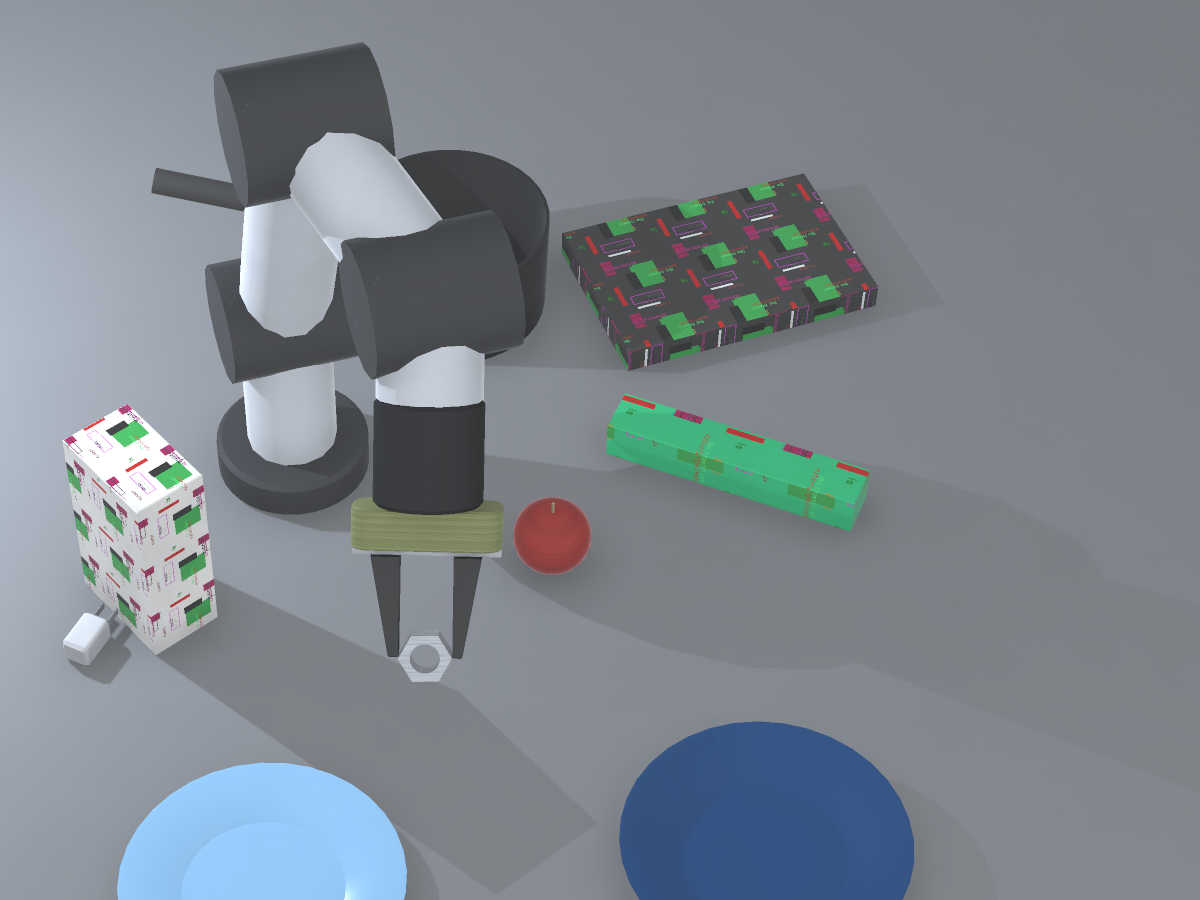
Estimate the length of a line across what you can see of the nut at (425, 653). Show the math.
True size: about 3.5 cm
Edges: (425, 630), (425, 681)
Size in pixels = 681 - 630 = 51 px
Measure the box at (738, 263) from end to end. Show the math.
True size: about 23.9 cm
Edges: (590, 303), (844, 236)
Size in pixels = sqrt((844 - 590)^2 + (303 - 236)^2) = 263 px
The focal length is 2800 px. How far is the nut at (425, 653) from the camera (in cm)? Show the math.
Distance = focal length * true size / size in pixels = 2800 * 3.5 / 51 = 192.2 cm
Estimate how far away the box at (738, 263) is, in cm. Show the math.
Distance = focal length * true size / size in pixels = 2800 * 23.9 / 263 = 254.4 cm
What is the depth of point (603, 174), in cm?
255.3
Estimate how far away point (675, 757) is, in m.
2.085
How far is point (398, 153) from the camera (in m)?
2.563
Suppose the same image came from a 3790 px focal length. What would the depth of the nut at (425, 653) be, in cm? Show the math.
Distance = focal length * true size / size in pixels = 3790 * 3.5 / 51 = 260.1 cm
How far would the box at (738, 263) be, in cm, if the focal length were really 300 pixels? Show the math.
Distance = focal length * true size / size in pixels = 300 * 23.9 / 263 = 27.3 cm
